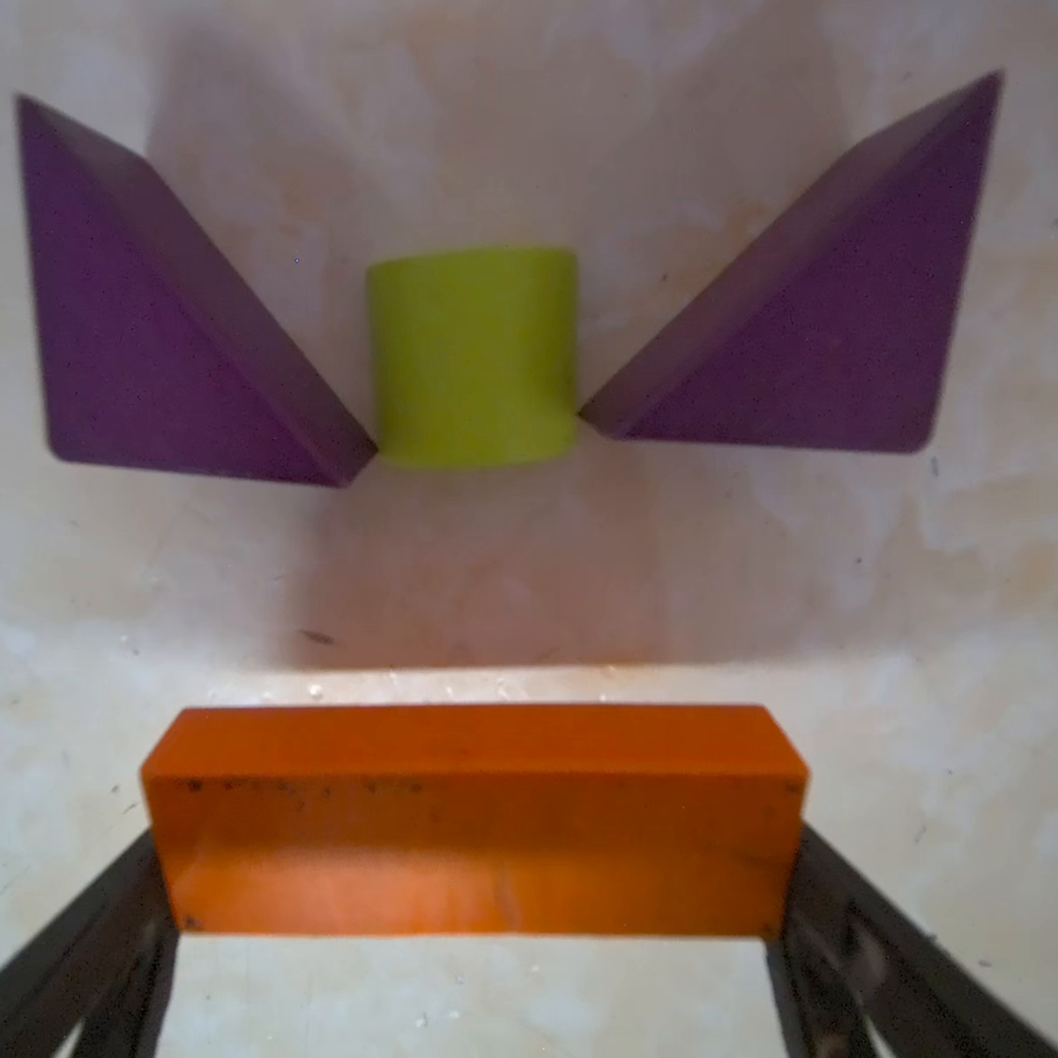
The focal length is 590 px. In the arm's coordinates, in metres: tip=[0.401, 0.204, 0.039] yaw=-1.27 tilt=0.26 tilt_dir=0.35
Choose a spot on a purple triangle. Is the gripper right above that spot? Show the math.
Purple triangle: pixel (179, 383)
Spot straight below the gripper: (452, 861)
Offset right in the picture ≈ -0.038 m
Offset up in the picture ≈ 0.069 m
Picture right, in the arm's axes = (cos(yaw), sin(yaw)) = (cos(-1.27), sin(-1.27)) = (0.296, -0.955)
Picture up, in the arm's axes = (-sin(yaw), cos(yaw)) = (0.955, 0.296)
Move = offset right · picture right + offset up · picture up = -0.038 · (0.296, -0.955) + 0.069 · (0.955, 0.296) = (0.055, 0.057) m
Target = tip + move = (0.401, 0.204) + (0.055, 0.057) = (0.456, 0.261) m
Length of the move = √(0.055² + 0.057²) = 0.079 m
Lined up (within 0.02 m)? 0.079 ≥ 0.02, so no
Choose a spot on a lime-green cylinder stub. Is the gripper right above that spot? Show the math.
Lime-green cylinder stub: pixel (473, 314)
Spot straight below the gripper: (452, 861)
Offset right in the picture ≈ 0.002 m
Offset up in the picture ≈ 0.080 m
Picture right, in the arm's axes = (cos(yaw), sin(yaw)) = (cos(-1.27), sin(-1.27)) = (0.296, -0.955)
Picture up, in the arm's axes = (-sin(yaw), cos(yaw)) = (0.955, 0.296)
Move = offset right · picture right + offset up · picture up = 0.002 · (0.296, -0.955) + 0.080 · (0.955, 0.296) = (0.077, 0.022) m
Target = tip + move = (0.401, 0.204) + (0.077, 0.022) = (0.478, 0.226) m
Length of the move = √(0.077² + 0.022²) = 0.080 m
Lined up (within 0.02 m)? 0.080 ≥ 0.02, so no
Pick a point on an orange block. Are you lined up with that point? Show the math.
Orange block: pixel (373, 821)
Spot straight below the gripper: (452, 861)
Offset right in the picture ≈ -0.011 m
Offset up in the picture ≈ 0.018 m
Picture right, in the arm's axes = (cos(yaw), sin(yaw)) = (cos(-1.27), sin(-1.27)) = (0.296, -0.955)
Picture up, in the arm's axes = (-sin(yaw), cos(yaw)) = (0.955, 0.296)
Move = offset right · picture right + offset up · picture up = -0.011 · (0.296, -0.955) + 0.018 · (0.955, 0.296) = (0.014, 0.016) m
Target = tip + move = (0.401, 0.204) + (0.014, 0.016) = (0.415, 0.220) m
Length of the move = √(0.014² + 0.016²) = 0.021 m
Lined up (within 0.02 m)? 0.021 ≥ 0.02, so no
